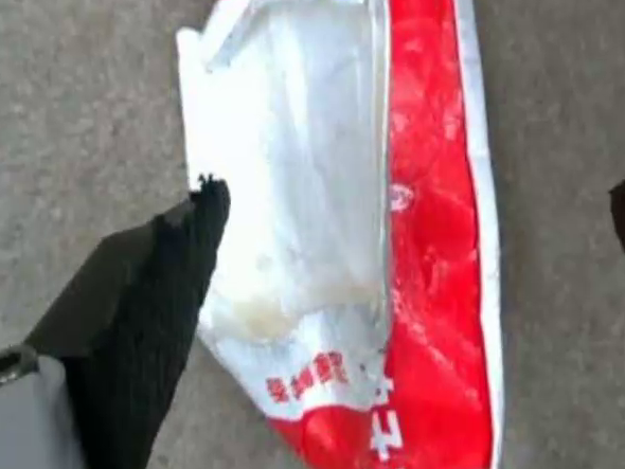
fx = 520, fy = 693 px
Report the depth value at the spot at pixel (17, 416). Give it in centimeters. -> 7 centimeters
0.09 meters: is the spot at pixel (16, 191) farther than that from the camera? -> yes
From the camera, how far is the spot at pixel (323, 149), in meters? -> 0.15 meters
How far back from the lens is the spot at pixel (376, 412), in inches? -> 6 inches
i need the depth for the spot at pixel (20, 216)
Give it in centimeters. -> 17 centimeters
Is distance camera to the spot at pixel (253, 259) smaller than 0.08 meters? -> no
